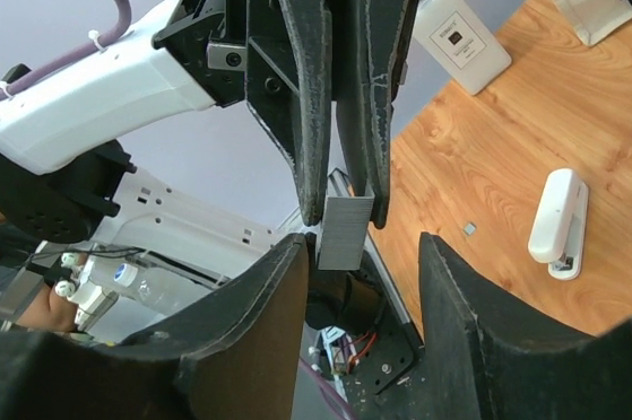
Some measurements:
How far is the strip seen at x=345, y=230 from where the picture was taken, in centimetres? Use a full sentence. The strip seen at x=345, y=230 has a depth from the camera of 13.2 cm.
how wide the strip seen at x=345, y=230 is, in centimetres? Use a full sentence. In reality, the strip seen at x=345, y=230 is 1.3 cm wide.
